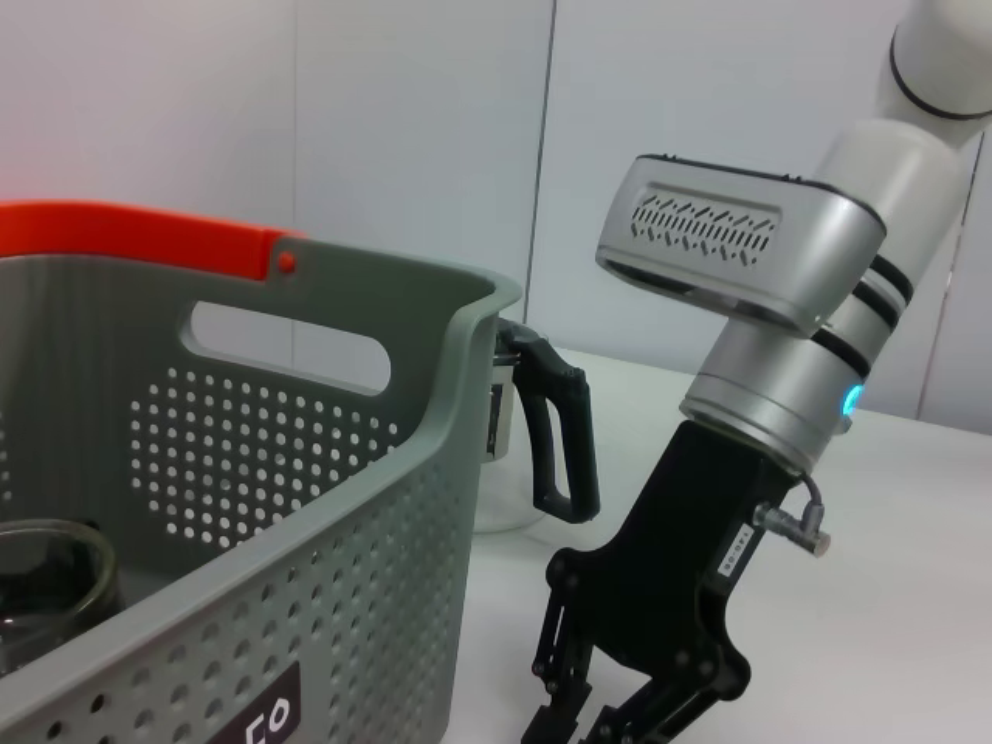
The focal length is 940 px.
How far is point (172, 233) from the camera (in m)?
0.43
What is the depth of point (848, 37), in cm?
79.7
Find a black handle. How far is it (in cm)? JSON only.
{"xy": [546, 378], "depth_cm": 53.5}
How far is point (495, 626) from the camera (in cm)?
48.4
